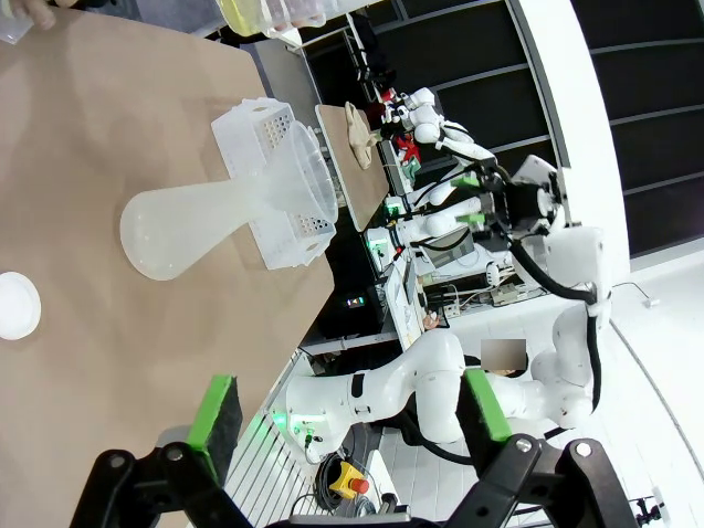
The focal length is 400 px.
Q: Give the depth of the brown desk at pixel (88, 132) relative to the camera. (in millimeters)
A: around 352 millimeters
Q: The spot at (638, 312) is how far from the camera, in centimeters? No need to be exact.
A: around 330 centimeters
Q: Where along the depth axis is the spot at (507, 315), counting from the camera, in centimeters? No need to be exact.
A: around 425 centimeters
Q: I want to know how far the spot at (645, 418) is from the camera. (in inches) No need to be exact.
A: around 87 inches
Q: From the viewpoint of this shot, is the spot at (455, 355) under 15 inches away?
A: no
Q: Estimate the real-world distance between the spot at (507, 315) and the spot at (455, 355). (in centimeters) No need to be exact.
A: around 382 centimeters
